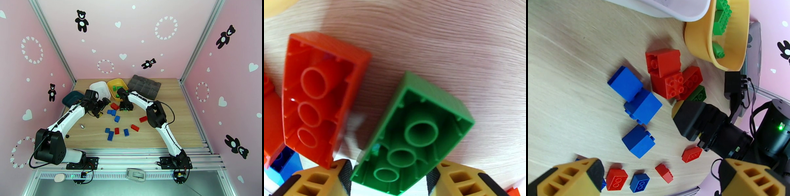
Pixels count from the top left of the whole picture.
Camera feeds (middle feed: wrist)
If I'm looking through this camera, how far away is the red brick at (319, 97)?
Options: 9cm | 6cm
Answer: 6cm
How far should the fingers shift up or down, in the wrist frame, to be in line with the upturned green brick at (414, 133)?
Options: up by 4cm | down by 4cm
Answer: up by 4cm
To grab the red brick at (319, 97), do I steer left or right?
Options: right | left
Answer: left
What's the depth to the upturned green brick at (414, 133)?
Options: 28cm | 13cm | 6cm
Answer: 6cm
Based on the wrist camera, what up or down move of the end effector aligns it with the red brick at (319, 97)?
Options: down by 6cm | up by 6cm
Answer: up by 6cm
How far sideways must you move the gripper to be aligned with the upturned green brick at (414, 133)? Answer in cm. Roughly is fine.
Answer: Right by 1cm.
